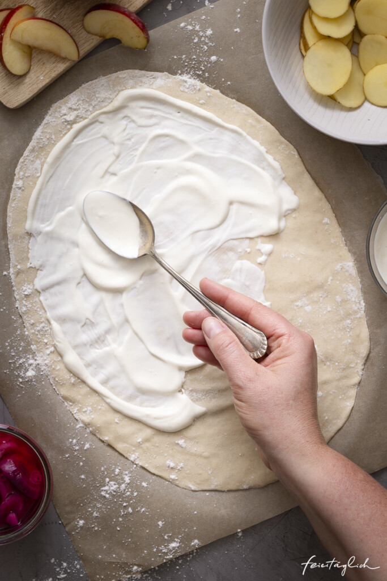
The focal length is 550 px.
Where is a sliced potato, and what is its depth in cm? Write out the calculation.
Position in the image: (327, 66)
Endpoints: (321, 94), (333, 39)
Size in the image = sqrt((333 - 321)^2 + (94 - 39)^2) = 56 px
Real size: about 4.9 cm
Distance = focal length * real size / size in the image = 550 * 4.9 / 56 = 48.1 cm
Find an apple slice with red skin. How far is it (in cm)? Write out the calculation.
Position in the image: (46, 37)
Endpoints: (15, 25), (79, 51)
Size in the image = sqrt((79 - 15)^2 + (51 - 25)^2) = 69 px
Real size: about 6.1 cm
Distance = focal length * real size / size in the image = 550 * 6.1 / 69 = 48.6 cm
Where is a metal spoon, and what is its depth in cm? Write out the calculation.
Position in the image: (147, 247)
Endpoints: (86, 196), (264, 352)
Size in the image = sqrt((264 - 86)^2 + (352 - 196)^2) = 237 px
Real size: about 21.0 cm
Distance = focal length * real size / size in the image = 550 * 21.0 / 237 = 48.7 cm
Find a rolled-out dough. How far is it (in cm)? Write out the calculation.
Position in the image: (289, 291)
Endpoints: (110, 76), (275, 478)
Size in the image = sqrt((275 - 110)^2 + (478 - 76)^2) = 435 px
Real size: about 40.0 cm
Distance = focal length * real size / size in the image = 550 * 40.0 / 435 = 50.6 cm
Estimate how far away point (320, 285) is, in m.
0.51
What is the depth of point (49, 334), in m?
0.51
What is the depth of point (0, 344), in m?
0.51
